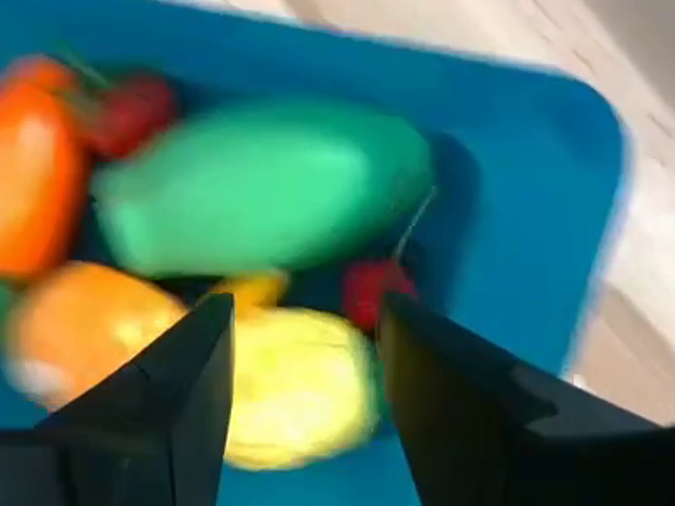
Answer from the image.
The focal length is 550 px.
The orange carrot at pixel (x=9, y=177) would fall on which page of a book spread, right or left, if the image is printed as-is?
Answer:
left
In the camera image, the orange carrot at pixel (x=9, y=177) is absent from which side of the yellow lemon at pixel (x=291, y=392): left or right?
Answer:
right
